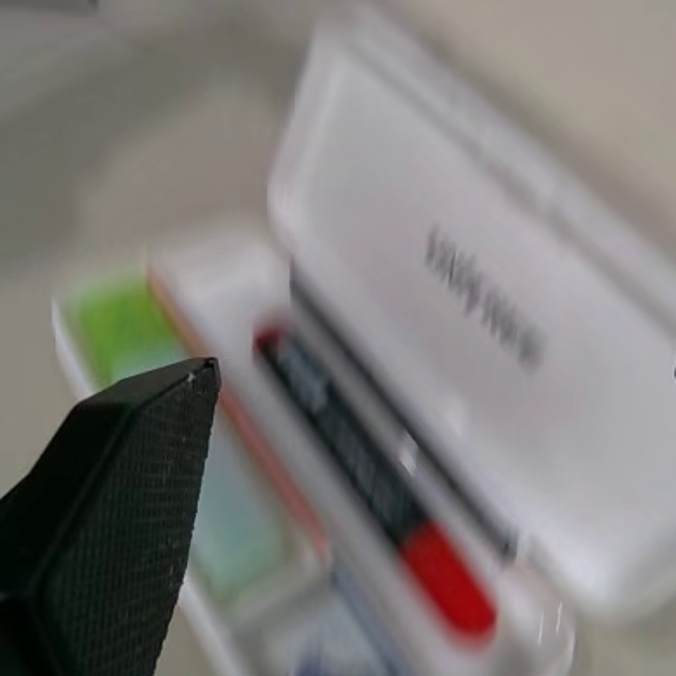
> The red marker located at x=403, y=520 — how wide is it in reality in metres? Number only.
0.015
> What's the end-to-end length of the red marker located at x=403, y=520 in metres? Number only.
0.125
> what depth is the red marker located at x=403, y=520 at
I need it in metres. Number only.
0.210
